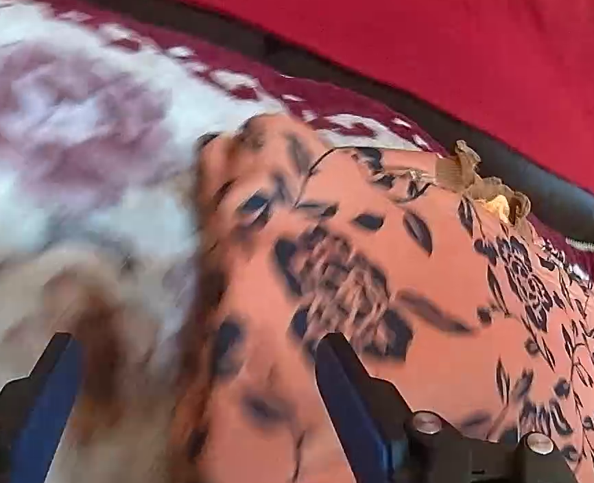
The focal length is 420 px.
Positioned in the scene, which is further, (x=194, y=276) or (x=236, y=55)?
(x=236, y=55)

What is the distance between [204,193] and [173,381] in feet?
0.34

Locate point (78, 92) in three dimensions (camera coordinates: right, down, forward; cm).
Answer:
(-12.8, -9.1, 21.8)

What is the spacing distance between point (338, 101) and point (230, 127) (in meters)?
0.14

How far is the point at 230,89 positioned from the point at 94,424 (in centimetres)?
25.6

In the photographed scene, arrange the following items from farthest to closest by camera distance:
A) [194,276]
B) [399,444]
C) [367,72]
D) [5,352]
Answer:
[367,72] → [194,276] → [5,352] → [399,444]

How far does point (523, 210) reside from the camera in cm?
36.7

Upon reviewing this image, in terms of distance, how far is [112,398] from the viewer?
15.0 centimetres

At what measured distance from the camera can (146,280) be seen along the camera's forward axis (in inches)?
7.42

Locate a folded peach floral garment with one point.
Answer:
(404, 342)

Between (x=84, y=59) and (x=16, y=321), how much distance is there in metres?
0.19

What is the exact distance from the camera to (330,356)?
0.11 meters

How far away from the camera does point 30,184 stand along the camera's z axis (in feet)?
0.56

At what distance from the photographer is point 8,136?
6.79 inches

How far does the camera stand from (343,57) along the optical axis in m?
0.41

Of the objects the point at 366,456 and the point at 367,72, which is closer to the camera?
the point at 366,456

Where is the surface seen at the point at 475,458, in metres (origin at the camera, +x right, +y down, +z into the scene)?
(0.041, 0.046, 0.077)

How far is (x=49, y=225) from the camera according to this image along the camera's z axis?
168 mm
